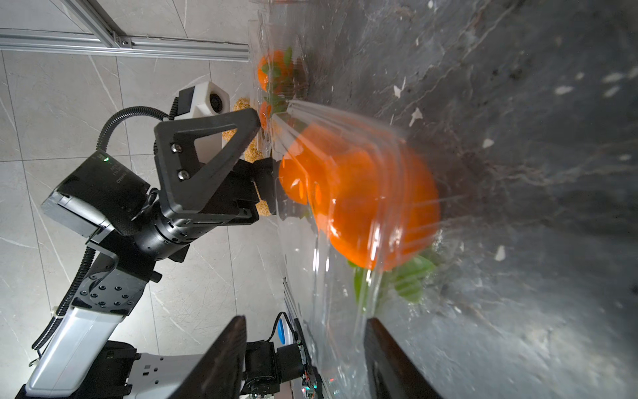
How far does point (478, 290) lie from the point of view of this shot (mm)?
108 mm
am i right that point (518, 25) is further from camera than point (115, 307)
No
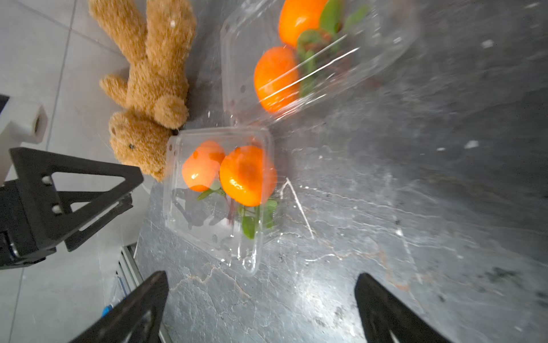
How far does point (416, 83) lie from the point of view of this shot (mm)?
162 mm
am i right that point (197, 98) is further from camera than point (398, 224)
Yes
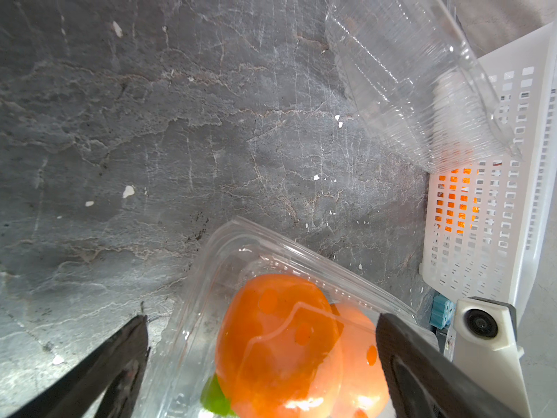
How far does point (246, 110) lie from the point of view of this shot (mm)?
145 mm
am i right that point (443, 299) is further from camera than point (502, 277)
Yes
